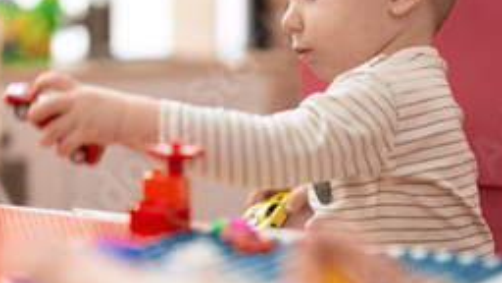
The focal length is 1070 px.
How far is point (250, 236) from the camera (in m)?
0.675
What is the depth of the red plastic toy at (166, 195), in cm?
73.6
